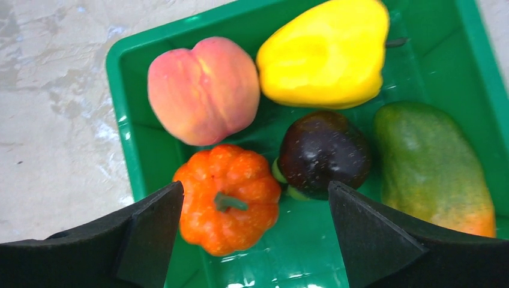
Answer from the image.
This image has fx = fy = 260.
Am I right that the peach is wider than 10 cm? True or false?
false
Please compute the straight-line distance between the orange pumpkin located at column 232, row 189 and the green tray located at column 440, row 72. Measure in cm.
around 16.9 cm
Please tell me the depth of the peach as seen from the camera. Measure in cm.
around 16.5 cm
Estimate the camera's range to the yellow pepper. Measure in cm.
around 16.7 cm
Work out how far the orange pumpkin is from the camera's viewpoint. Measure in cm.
around 17.6 cm
